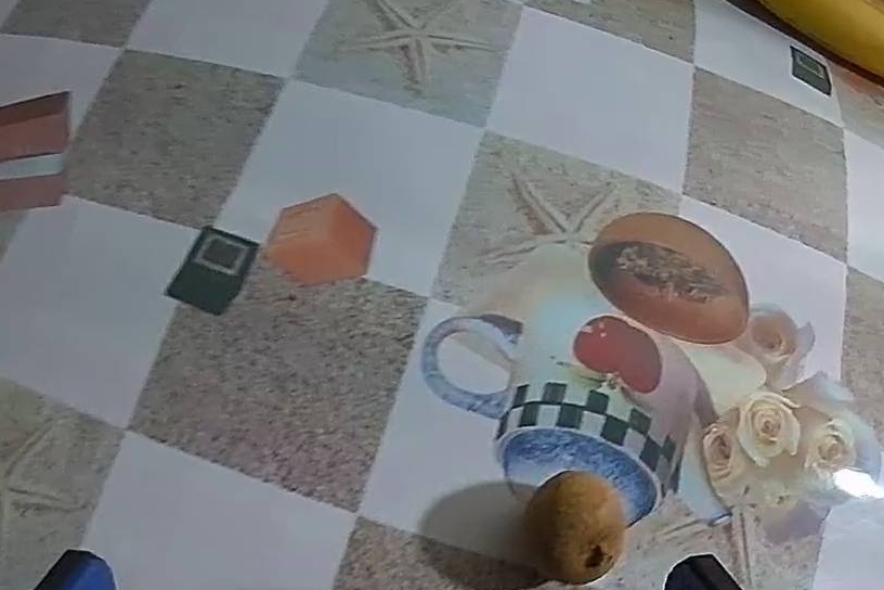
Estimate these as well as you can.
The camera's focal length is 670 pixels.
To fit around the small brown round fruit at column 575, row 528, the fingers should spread 2.2 centimeters.
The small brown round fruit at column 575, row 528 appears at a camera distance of 14.0 centimeters.
